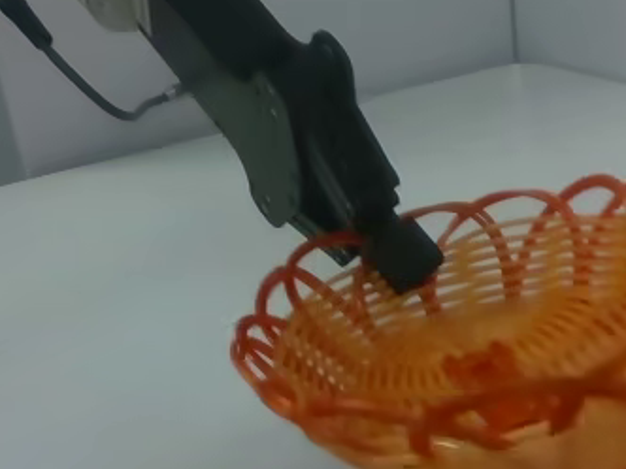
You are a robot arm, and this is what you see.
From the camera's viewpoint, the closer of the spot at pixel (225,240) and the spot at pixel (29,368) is the spot at pixel (29,368).
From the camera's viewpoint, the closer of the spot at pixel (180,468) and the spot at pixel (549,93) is the spot at pixel (180,468).
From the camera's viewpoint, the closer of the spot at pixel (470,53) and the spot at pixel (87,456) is the spot at pixel (87,456).
